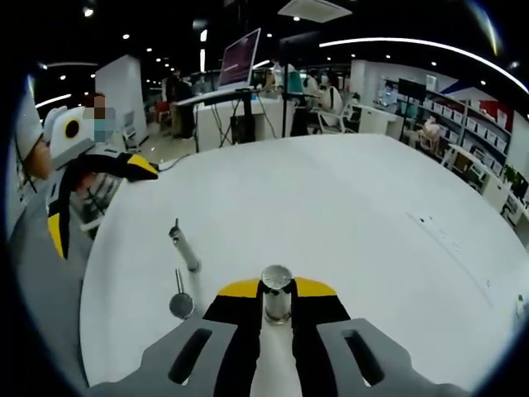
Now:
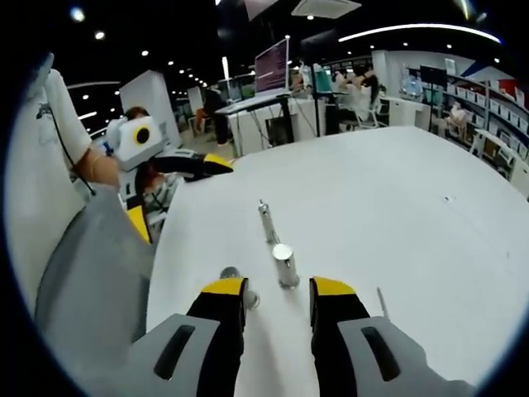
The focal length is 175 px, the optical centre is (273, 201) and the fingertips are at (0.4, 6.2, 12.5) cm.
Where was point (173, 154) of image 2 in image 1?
[102, 152]
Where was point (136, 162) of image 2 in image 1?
[65, 159]
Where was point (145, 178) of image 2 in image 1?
[77, 177]
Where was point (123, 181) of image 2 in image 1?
[51, 181]
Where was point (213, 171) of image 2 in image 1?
[137, 175]
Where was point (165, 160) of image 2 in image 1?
[94, 159]
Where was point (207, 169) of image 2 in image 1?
[131, 172]
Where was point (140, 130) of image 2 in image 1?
[69, 123]
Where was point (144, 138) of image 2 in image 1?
[73, 132]
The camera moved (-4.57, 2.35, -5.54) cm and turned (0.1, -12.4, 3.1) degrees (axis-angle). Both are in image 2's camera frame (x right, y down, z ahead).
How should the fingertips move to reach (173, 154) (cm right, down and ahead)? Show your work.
Match in image 1: (102, 152)
Lens distortion: too large to triangulate
Depth ≈ 24.0 cm
Right of the camera ≈ -15.8 cm
Down from the camera ≈ -7.6 cm
From the fingertips = (right, down, depth) - fingertips = (-15.8, -7.6, 24.0) - (0.4, 6.2, 12.5) = (-16.2, -13.8, 11.5) cm
Between the fingers? no
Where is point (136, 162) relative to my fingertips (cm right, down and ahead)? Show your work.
Match in image 1: (65, 159)
Lens distortion: too large to triangulate
Depth ≈ 19.2 cm
Right of the camera ≈ -19.7 cm
Down from the camera ≈ -5.7 cm
From the fingertips = (right, down, depth) - fingertips = (-19.7, -5.7, 19.2) - (0.4, 6.2, 12.5) = (-20.1, -11.9, 6.7) cm
Between the fingers? no
